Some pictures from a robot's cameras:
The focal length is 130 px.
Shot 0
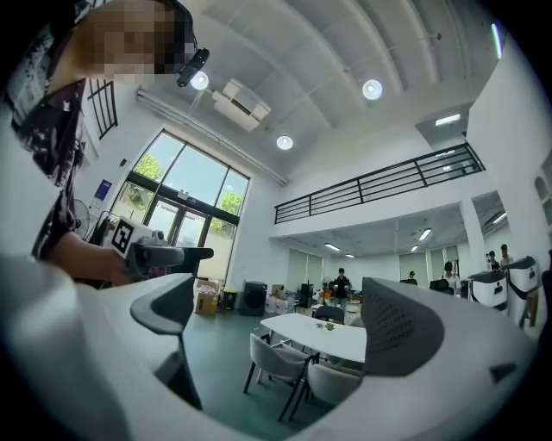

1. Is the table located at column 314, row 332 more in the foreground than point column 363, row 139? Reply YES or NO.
YES
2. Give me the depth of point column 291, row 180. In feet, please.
Depth: 18.4 feet.
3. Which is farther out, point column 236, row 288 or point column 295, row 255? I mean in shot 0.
The more distant is point column 295, row 255.
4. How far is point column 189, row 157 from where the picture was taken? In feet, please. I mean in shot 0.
Approximately 12.4 feet.
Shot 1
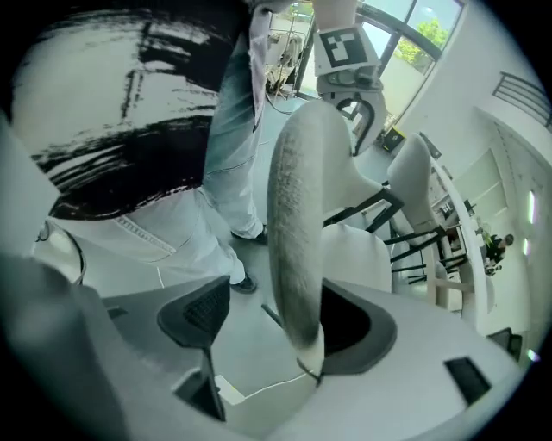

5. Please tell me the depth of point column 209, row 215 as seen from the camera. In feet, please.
Its depth is about 3.0 feet.
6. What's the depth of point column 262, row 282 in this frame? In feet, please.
Roughly 2.5 feet from the viewpoint.
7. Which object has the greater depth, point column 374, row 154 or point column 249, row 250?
Probably point column 374, row 154.
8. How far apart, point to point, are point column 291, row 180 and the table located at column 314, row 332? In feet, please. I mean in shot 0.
About 17.8 feet apart.
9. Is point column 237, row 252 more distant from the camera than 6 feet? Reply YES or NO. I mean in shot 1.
NO
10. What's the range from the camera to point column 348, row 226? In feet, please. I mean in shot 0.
Roughly 9.7 feet.
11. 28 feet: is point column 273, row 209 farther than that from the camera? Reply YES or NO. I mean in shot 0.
NO
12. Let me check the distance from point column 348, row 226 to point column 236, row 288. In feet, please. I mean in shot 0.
About 12.4 feet.
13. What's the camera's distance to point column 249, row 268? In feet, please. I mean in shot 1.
Around 2.6 feet.
